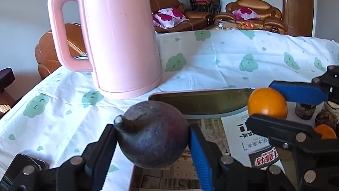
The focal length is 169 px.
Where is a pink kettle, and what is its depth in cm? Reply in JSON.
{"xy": [118, 28], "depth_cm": 25.8}
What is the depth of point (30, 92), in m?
0.32
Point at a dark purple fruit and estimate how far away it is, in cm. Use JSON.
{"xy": [154, 134], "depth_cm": 9.8}
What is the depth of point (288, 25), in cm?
290.4
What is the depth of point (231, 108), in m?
0.22
